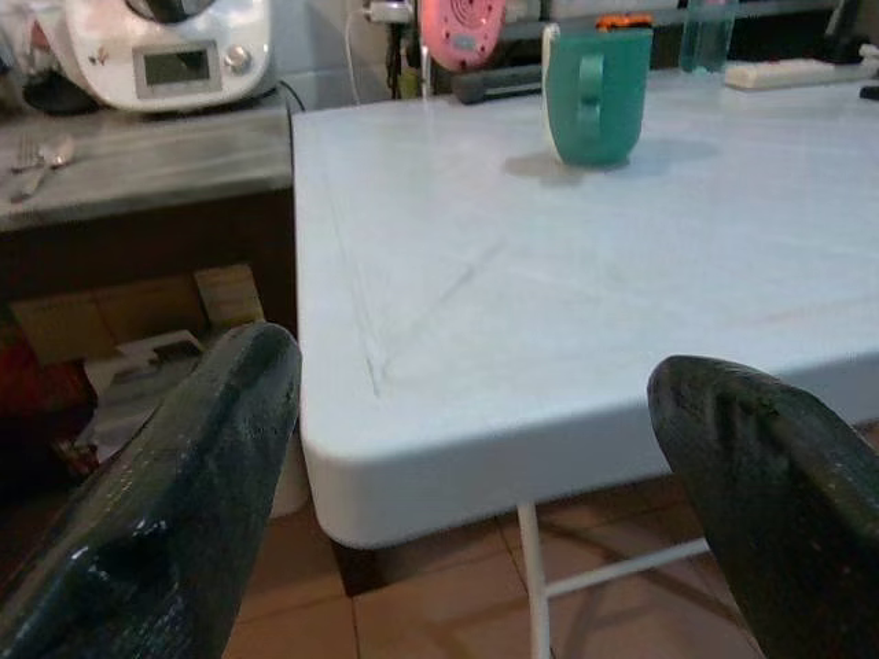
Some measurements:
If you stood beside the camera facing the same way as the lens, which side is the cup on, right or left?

right

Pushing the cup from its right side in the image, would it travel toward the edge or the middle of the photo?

the middle

